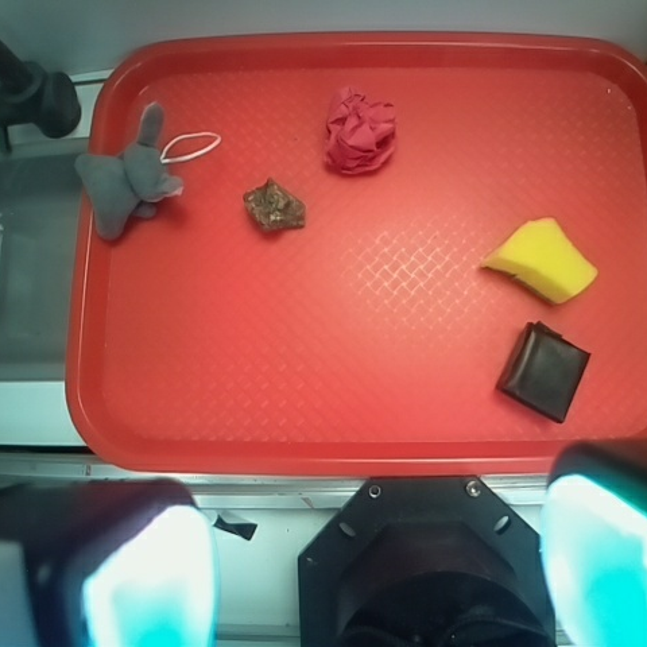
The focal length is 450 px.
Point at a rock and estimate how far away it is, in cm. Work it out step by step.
Location: (272, 205)
Endpoints: (262, 186), (288, 230)
Size in pixels = √((288 - 262)² + (230 - 186)²) = 51 px
True size ≈ 3.1 cm
Depth = focal length · true size / size in pixels = 450 · 3.1 / 51 = 27.4 cm
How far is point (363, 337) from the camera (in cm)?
29.1
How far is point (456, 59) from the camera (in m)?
0.31
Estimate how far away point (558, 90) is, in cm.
31.2
